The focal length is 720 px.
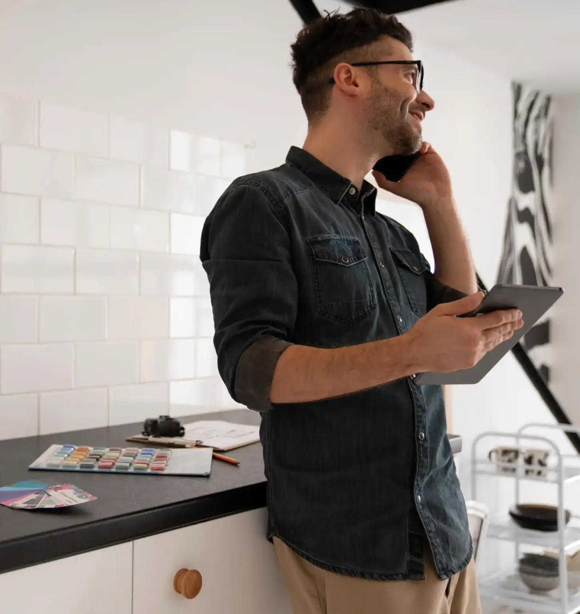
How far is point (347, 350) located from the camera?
0.91 metres

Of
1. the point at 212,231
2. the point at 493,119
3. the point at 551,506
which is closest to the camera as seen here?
the point at 212,231

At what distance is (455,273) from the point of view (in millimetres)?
1319

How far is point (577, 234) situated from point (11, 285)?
10.5ft

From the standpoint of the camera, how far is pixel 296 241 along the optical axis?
1023 mm

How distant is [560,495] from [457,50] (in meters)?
1.88

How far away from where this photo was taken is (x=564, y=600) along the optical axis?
2.48 metres

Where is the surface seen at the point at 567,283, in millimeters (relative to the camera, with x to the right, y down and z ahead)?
(1525, -131, 3955)

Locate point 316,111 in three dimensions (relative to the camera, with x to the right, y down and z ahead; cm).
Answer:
(4, -33, 123)

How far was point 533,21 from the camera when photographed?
2.86m

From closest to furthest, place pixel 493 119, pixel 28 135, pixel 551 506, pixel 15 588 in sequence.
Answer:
pixel 15 588
pixel 28 135
pixel 551 506
pixel 493 119

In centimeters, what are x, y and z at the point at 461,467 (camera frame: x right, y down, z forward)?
(73, 68, 307)

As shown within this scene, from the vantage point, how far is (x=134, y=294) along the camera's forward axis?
1.83m

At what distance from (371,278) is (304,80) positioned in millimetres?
401

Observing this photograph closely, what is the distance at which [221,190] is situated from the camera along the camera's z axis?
6.76 ft

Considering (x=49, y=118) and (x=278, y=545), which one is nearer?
(x=278, y=545)

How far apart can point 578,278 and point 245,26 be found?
2543 mm

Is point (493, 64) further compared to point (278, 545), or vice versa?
point (493, 64)

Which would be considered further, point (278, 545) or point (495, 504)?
point (495, 504)

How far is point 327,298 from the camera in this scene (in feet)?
3.36

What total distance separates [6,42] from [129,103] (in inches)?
13.1

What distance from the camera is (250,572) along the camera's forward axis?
115 cm

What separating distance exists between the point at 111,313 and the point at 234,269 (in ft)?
2.90
